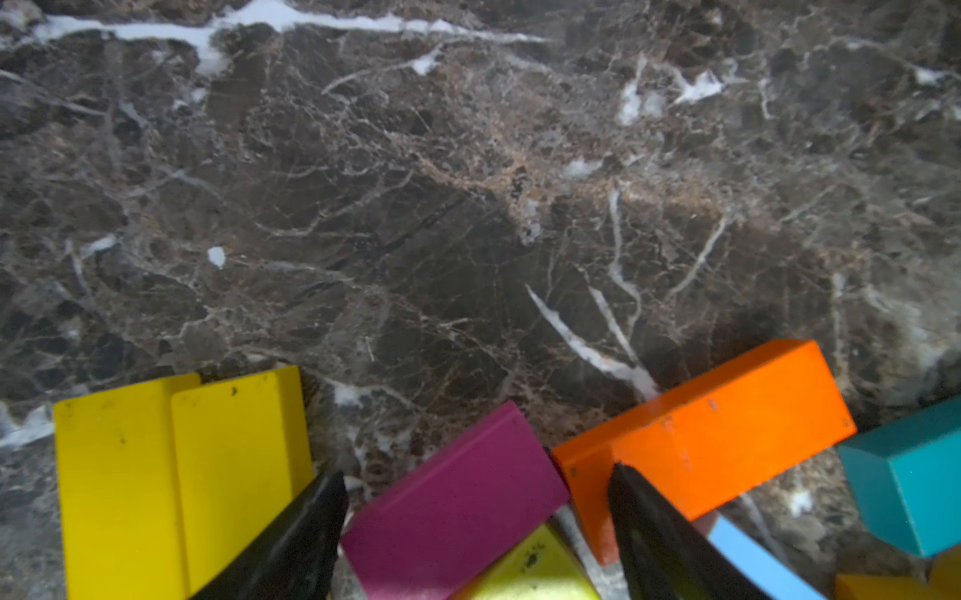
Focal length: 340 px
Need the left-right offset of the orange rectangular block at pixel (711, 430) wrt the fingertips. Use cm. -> Just about 7.1 cm right.
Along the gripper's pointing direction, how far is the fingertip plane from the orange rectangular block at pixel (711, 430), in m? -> Still 0.009 m.
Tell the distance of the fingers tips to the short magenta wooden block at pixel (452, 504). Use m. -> Around 0.008 m, I'd say.
